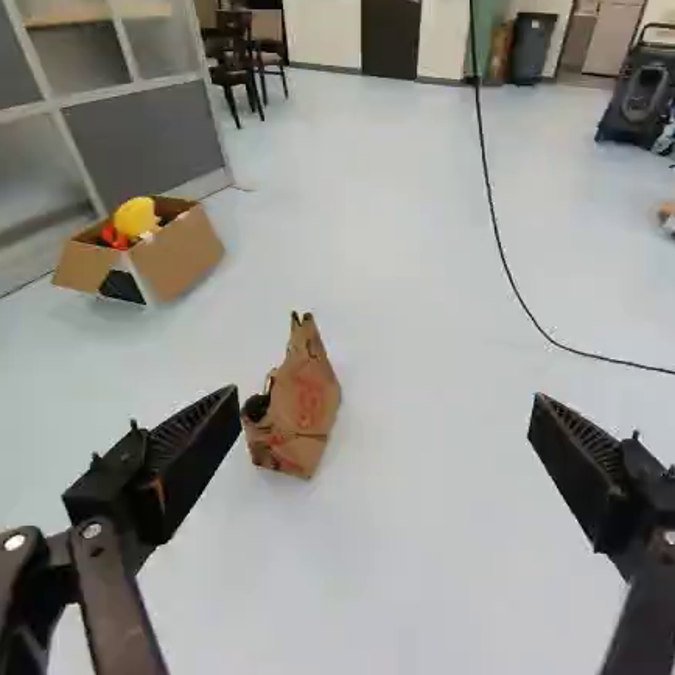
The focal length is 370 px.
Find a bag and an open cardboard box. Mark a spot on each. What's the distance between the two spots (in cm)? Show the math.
Bag: pixel (294, 403), depth ≈ 97.3 cm
Open cardboard box: pixel (140, 252), depth ≈ 143.8 cm
Gap in the image plane ≈ 85.5 cm
Depth gap = 143.8 − 97.3 = 46.5 cm
Straight-line distance = √(gap in the image plane² + depth gap²) = √(85.5² + 46.5²) = 97.3 cm
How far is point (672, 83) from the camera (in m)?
2.93
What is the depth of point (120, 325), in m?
1.53
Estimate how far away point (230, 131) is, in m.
3.88
